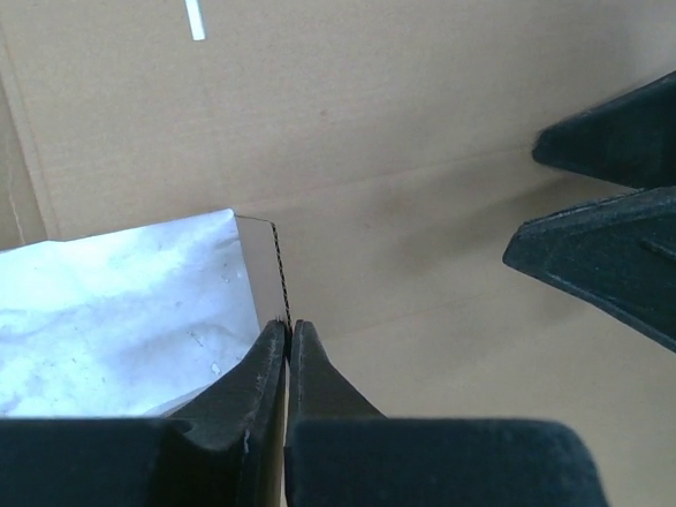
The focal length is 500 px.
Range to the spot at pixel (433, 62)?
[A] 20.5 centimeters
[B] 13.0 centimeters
A

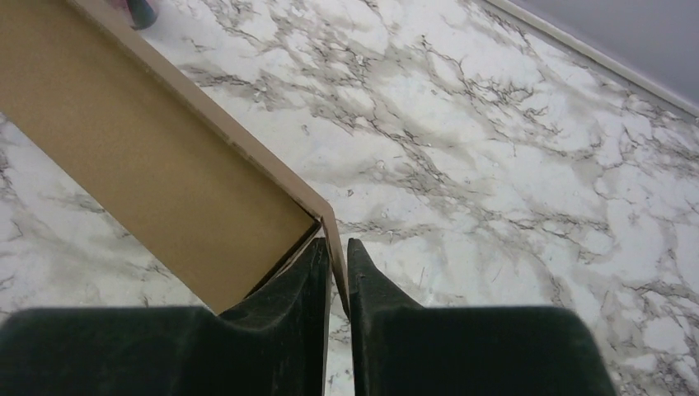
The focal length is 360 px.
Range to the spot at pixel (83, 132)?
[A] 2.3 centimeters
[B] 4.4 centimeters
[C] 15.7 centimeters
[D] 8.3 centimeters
C

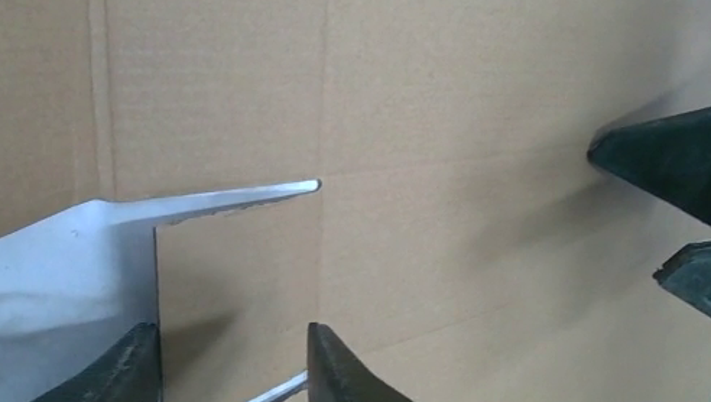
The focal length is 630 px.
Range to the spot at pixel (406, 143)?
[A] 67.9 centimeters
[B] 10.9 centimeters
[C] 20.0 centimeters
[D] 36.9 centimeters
C

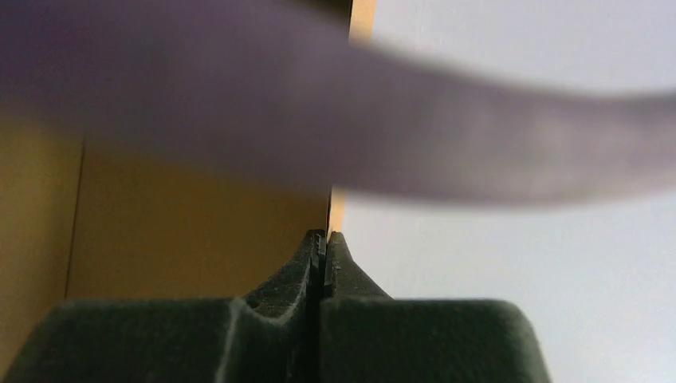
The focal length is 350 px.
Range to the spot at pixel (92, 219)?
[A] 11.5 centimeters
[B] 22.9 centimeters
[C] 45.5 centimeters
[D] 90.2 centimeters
B

